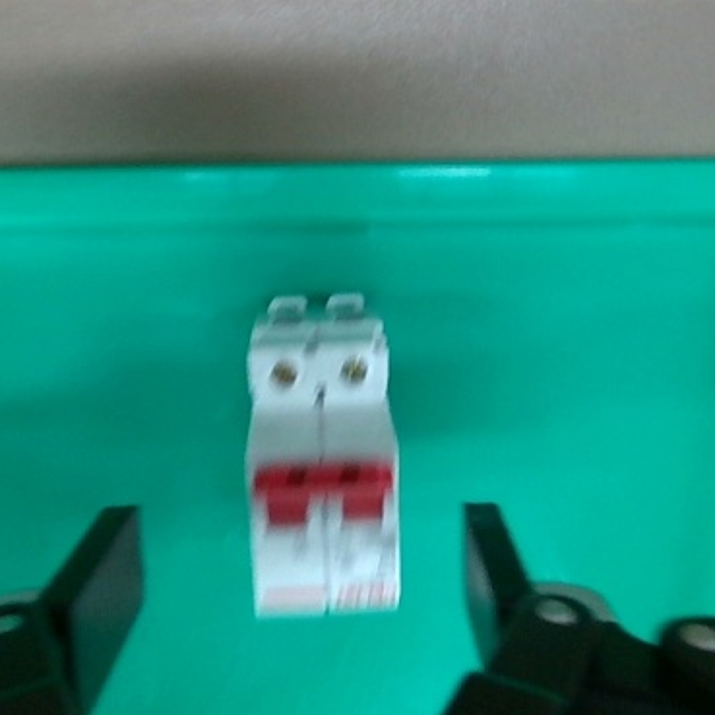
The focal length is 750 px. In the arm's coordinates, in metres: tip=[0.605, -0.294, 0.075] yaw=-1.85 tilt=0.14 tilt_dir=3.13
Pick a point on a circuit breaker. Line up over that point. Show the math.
Circuit breaker: at (324, 456)
Where the gripper would land: (300, 511)
Error right in the picture ~ 0.006 m
Error up in the picture ~ 0.012 m
Picture right, in the arm's axes = (cos(yaw), sin(yaw)) = (cos(-1.85), sin(-1.85)) = (-0.276, -0.961)
Picture up, in the arm's axes = (-sin(yaw), cos(yaw)) = (0.961, -0.276)
Move = error right * picture right + error up * picture up = 0.006 * (-0.276, -0.961) + 0.012 * (0.961, -0.276) = (0.010, -0.009) m
New position = tip + move = (0.605, -0.294) + (0.010, -0.009) = (0.615, -0.303) m
Distance to move = sqrt(0.010**2 + (-0.009)**2) = 0.013 m
Lined up to begin with (within 0.02 m)? 0.013 < 0.02, so yes
